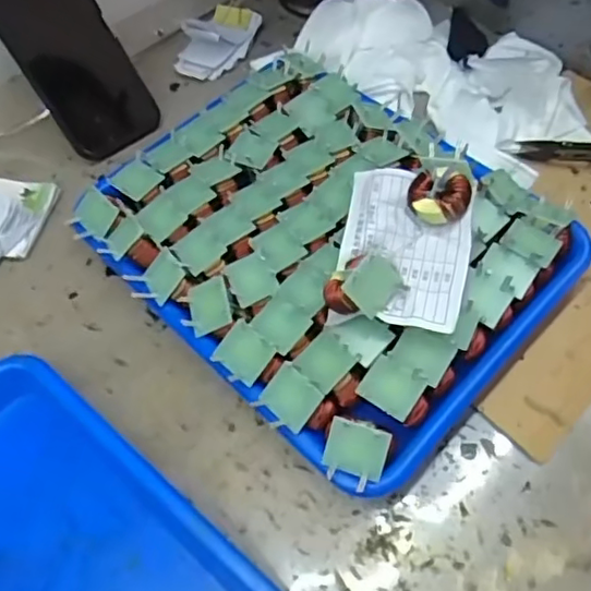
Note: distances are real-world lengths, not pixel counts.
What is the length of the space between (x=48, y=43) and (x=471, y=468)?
0.465 metres

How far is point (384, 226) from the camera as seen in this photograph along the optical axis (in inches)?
17.63

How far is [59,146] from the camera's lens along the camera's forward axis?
0.599 meters

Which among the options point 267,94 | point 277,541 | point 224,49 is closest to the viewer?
point 277,541

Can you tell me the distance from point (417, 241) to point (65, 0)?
1.163 ft

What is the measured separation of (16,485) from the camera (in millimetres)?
438

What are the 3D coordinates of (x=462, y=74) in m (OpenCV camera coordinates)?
(0.149, -0.197, 0.563)

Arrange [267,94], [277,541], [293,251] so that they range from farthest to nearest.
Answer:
[267,94] > [293,251] > [277,541]

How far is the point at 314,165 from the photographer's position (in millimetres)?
498

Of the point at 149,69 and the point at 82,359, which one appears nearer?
the point at 82,359

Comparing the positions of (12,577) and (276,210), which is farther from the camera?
(276,210)

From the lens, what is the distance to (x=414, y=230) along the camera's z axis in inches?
17.47

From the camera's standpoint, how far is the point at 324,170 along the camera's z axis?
1.636ft

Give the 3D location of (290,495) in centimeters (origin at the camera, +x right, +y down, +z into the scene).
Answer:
(-0.2, 12.5, 42.4)

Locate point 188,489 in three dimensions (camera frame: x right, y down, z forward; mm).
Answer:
(-67, 122, 430)

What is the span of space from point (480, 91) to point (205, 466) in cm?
37.6

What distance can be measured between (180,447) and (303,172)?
216 mm

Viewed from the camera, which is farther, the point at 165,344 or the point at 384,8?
the point at 384,8

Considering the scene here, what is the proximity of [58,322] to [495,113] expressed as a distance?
1.284 feet

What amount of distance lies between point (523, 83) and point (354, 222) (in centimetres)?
23.1

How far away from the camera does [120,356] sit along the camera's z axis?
0.489 metres

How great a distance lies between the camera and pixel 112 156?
1.925 feet

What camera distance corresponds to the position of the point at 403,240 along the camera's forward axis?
1.451 feet
